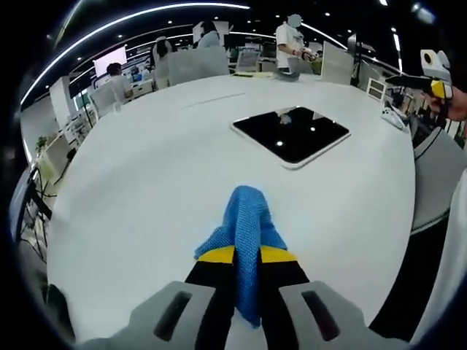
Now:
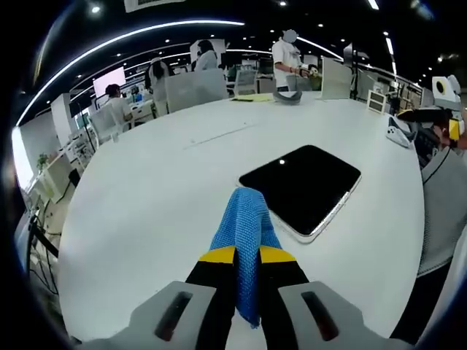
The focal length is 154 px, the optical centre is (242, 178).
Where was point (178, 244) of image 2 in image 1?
[171, 172]
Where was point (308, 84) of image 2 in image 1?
[309, 68]
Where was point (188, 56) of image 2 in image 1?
[190, 37]
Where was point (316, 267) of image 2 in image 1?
[304, 194]
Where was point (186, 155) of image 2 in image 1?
[186, 112]
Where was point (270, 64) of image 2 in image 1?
[273, 48]
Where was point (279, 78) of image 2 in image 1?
[281, 59]
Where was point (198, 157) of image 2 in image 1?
[197, 113]
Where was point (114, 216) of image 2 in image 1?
[114, 162]
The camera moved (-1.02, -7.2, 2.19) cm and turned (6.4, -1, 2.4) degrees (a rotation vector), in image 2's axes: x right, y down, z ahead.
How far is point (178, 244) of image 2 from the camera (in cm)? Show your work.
In image 1: (171, 172)
Lens distortion: too large to triangulate
Estimated depth ≈ 18.5 cm
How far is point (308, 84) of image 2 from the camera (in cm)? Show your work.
In image 1: (309, 68)
Lens distortion: too large to triangulate
Estimated depth ≈ 145.0 cm
